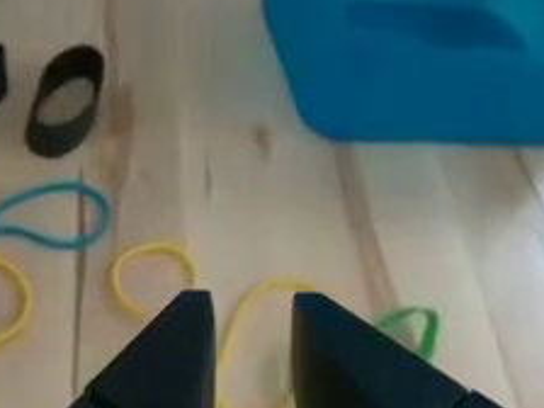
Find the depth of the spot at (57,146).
31.9 cm

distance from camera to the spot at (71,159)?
32.6 cm

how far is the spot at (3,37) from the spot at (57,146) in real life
7.4 cm

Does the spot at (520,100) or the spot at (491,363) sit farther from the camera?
the spot at (520,100)

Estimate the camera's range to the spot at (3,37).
35.5 cm

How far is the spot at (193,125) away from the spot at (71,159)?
6.1 cm

